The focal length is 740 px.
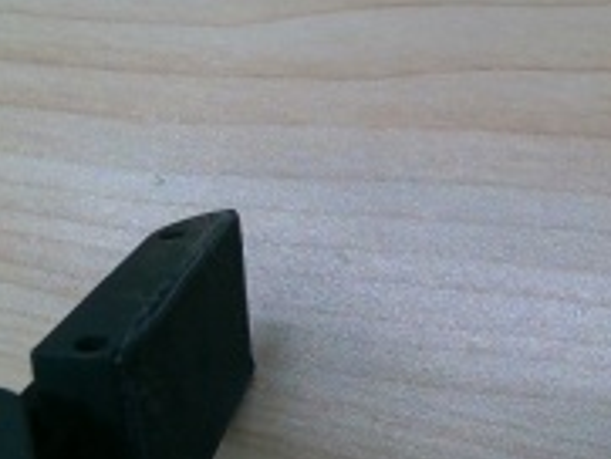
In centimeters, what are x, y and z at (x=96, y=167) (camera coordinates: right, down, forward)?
(-3.3, -1.0, 12.6)

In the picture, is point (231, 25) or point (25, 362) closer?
point (25, 362)

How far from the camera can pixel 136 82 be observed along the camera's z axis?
0.134 meters

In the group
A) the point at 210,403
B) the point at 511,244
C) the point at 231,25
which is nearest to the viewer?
the point at 210,403

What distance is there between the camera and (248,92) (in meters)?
0.129

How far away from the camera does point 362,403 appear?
3.93 inches

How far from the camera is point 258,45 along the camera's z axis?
0.135 m

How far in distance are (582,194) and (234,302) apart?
0.191 feet

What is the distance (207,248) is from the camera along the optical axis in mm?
81

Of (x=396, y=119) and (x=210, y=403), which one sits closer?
(x=210, y=403)

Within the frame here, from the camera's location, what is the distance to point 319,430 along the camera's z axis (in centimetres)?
9.9

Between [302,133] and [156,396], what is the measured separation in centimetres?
6.5

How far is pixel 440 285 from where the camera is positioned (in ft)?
0.350

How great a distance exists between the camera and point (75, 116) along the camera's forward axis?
0.132 m

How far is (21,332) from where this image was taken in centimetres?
11.3

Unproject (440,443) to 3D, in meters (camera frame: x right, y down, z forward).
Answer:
(0.018, 0.028, 0.096)

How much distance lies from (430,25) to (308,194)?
0.134 ft

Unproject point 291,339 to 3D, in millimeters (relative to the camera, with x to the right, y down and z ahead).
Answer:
(-2, 16, 106)

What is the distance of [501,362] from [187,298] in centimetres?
4.7

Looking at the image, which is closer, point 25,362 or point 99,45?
point 25,362

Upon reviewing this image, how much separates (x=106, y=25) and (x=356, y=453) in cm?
9.1

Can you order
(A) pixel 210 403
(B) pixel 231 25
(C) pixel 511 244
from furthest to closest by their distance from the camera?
(B) pixel 231 25, (C) pixel 511 244, (A) pixel 210 403
